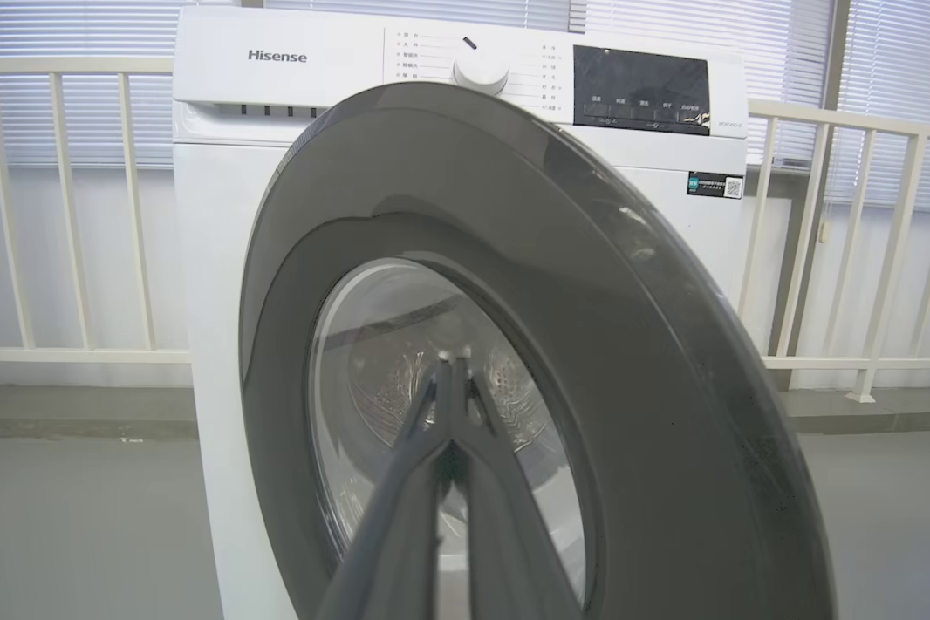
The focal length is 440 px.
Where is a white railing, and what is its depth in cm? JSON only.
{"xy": [870, 359], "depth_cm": 132.8}
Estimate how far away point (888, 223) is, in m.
1.254
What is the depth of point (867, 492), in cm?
102.0
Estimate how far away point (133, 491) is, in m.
0.993
